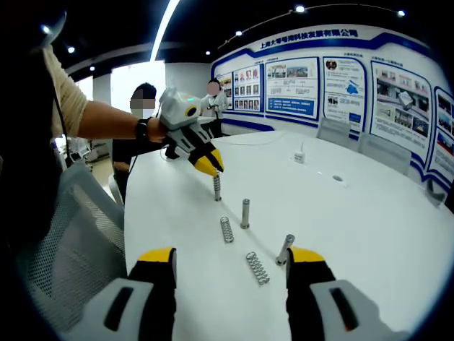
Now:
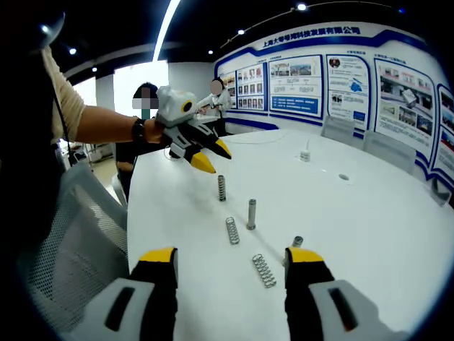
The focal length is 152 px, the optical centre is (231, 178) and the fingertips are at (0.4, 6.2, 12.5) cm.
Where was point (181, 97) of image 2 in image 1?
[186, 101]
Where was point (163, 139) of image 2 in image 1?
[166, 141]
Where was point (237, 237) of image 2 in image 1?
[231, 235]
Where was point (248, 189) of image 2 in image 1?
[243, 190]
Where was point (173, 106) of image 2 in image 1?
[178, 110]
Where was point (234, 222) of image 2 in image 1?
[228, 222]
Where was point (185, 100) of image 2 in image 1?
[190, 104]
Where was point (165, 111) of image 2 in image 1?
[169, 114]
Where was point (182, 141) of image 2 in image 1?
[186, 145]
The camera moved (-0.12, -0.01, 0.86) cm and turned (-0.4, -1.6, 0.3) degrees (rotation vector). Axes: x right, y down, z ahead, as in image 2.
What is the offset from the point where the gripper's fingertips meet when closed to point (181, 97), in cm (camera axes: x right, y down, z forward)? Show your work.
In image 1: (186, 101)
Lens distortion: too large to triangulate
Depth by eye ≈ 24.0 cm
Right of the camera ≈ -9.2 cm
Down from the camera ≈ -14.8 cm
Offset = (right, down, depth) - fingertips = (-9.2, -14.8, 24.0) - (0.4, 6.2, 12.5) = (-9.6, -21.0, 11.5) cm
Would the fingertips close on that exact spot? no
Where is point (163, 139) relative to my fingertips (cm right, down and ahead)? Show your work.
In image 1: (166, 141)
Lens distortion: small
Without the rotation = (166, 141) rotated by (0.4, 1.6, -0.3) degrees = (171, 141)
Shift in x = 171 - 163 = 8 px, too small to triangulate
Depth by eye ≈ 28.2 cm
Right of the camera ≈ -14.0 cm
Down from the camera ≈ -7.8 cm
Offset = (right, down, depth) - fingertips = (-14.0, -7.8, 28.2) - (0.4, 6.2, 12.5) = (-14.4, -14.0, 15.7) cm
Would the fingertips close on that exact spot? no
